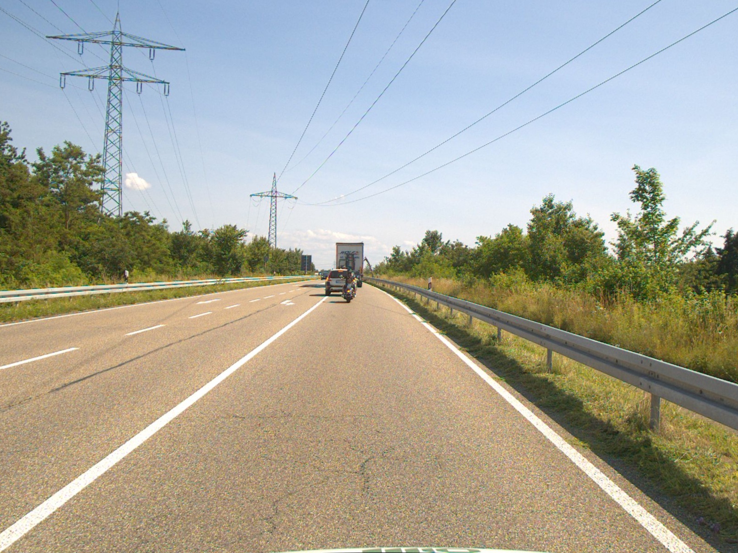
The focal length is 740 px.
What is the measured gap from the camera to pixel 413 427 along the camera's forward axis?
7.15 metres

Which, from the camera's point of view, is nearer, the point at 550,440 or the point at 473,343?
the point at 550,440

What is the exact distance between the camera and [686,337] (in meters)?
15.2

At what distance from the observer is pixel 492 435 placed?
6.90m

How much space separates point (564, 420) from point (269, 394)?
3.49 m

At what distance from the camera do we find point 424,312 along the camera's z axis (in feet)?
85.8

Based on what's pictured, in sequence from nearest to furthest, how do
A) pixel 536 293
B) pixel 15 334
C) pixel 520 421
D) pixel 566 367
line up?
pixel 520 421
pixel 566 367
pixel 15 334
pixel 536 293

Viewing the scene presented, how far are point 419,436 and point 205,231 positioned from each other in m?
72.7

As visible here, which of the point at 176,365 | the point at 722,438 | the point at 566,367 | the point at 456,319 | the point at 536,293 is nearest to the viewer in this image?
the point at 722,438

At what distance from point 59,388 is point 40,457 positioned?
3.54 m

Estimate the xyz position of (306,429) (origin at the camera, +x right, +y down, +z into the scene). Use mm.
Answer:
(-584, 1372, 7007)

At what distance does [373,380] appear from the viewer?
10091 mm

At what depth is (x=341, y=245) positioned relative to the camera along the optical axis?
6965 centimetres

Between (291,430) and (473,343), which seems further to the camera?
(473,343)

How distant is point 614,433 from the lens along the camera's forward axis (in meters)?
6.75

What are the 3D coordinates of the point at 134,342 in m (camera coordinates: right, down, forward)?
(-4.64, 1.25, 14.85)

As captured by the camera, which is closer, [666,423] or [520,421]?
[666,423]

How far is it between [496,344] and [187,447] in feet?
28.3

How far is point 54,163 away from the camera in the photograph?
45662 mm

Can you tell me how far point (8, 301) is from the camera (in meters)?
21.5

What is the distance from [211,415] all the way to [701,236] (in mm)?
36132

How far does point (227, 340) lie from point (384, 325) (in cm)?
564

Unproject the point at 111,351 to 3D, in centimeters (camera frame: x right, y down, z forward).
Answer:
(-455, 127, 1329)
